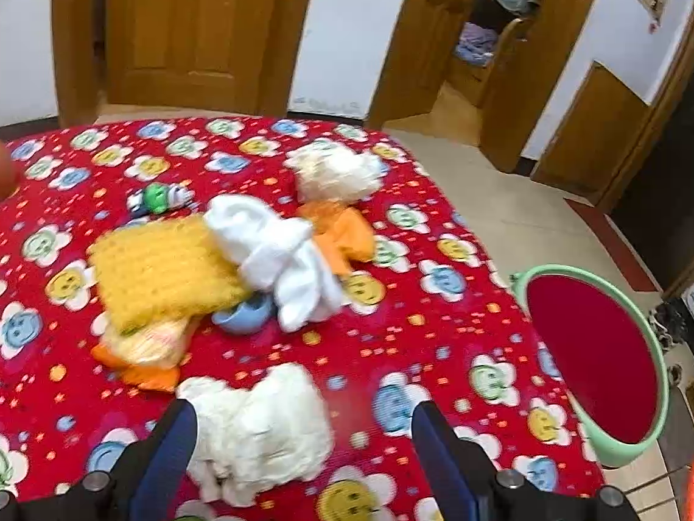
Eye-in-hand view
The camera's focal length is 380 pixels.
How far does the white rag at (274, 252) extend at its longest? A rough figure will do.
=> 80 mm
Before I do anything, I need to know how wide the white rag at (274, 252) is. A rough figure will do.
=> 45 mm
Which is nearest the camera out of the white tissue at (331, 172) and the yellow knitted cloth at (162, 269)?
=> The yellow knitted cloth
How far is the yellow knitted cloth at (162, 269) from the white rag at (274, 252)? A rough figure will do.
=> 57 mm
